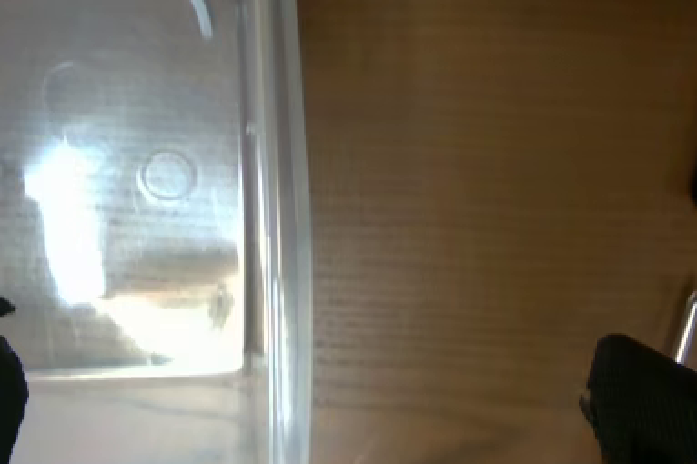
Operator: In the image from the wrist camera, what shift lines the gripper up on the container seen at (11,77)? Answer in a sentence.
Robot: Depth aside, aligning with the container needs a move of 9.3 cm left and 2.0 cm up.
Operator: Moving forward 6 cm along where it's aimed, does the hand stay short of the container? Write 1 for yes and 0 for no.
Robot: 1
